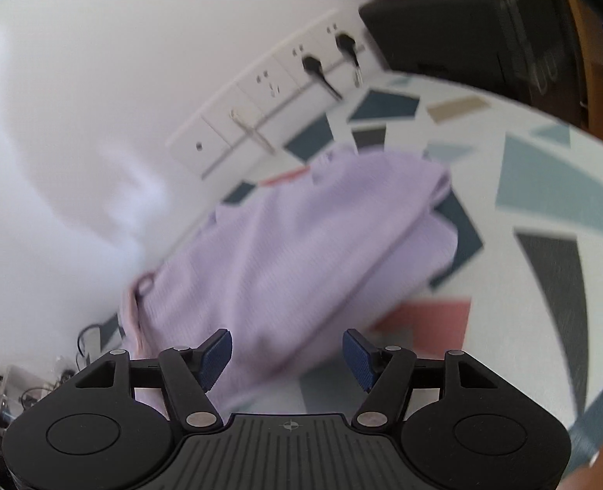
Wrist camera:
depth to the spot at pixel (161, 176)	0.468 metres
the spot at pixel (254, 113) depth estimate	0.472 metres
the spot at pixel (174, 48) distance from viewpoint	0.366 metres
